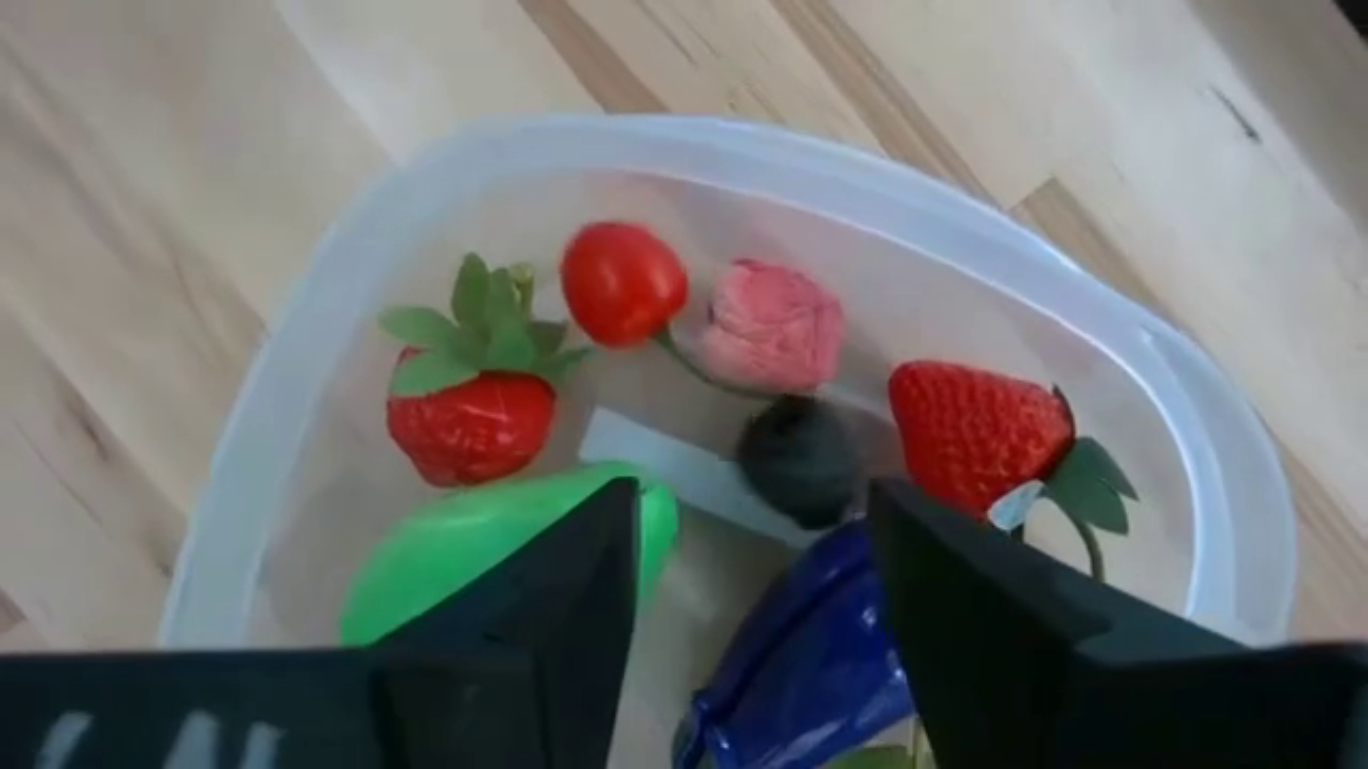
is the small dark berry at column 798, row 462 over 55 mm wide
No.
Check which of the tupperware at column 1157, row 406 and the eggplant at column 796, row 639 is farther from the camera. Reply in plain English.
Of the tupperware at column 1157, row 406 and the eggplant at column 796, row 639, the more distant from the viewpoint is the tupperware.
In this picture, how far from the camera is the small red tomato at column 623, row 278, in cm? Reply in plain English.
Seen from the camera, the small red tomato at column 623, row 278 lies at a depth of 12.9 cm.
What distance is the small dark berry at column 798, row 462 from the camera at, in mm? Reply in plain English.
In this image, the depth of the small dark berry at column 798, row 462 is roughly 141 mm.
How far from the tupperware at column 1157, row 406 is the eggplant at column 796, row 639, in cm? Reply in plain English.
Measured point to point, the eggplant at column 796, row 639 and the tupperware at column 1157, row 406 are 9.4 cm apart.
